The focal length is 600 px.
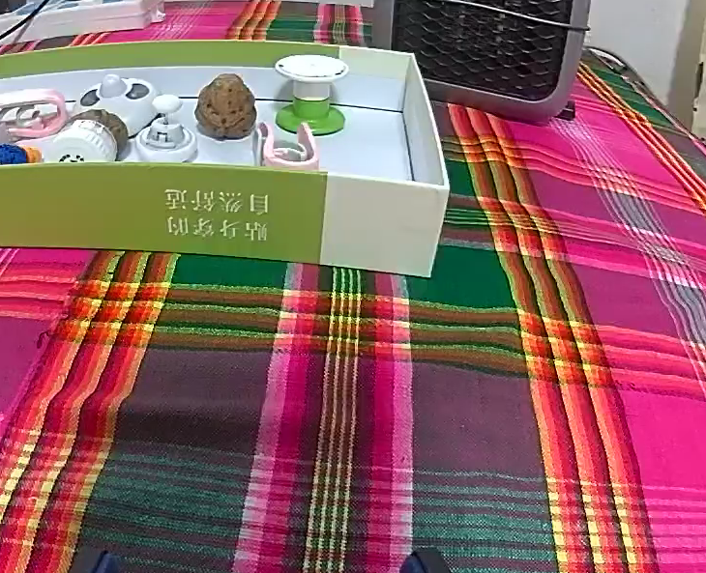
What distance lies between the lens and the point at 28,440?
13.1 centimetres

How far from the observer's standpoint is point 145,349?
0.528ft

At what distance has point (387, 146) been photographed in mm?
273

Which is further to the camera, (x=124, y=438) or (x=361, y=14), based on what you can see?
(x=361, y=14)

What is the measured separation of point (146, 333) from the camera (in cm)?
16.5

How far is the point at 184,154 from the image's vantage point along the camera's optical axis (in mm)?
236

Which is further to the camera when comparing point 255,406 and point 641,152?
point 641,152

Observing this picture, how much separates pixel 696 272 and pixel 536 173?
8.9 cm

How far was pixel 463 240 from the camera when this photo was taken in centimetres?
22.1

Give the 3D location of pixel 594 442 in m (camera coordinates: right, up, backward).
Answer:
(0.069, -0.040, -0.154)

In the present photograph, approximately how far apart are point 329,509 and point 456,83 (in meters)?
0.26

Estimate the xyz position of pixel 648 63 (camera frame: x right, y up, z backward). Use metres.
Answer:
(0.361, 0.284, -0.625)

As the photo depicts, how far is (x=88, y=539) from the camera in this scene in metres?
0.11

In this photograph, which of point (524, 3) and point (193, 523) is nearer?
point (193, 523)

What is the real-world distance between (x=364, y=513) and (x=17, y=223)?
0.15 metres

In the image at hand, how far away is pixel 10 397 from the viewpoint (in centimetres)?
14.1

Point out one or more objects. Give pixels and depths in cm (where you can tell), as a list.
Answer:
- pink clip (292, 152)
- shallow green cardboard tray (103, 218): 18.6 cm
- green-and-white suction stand (308, 93): 26.6 cm
- brown walnut (225, 103): 25.0 cm

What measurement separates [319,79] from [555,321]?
145mm
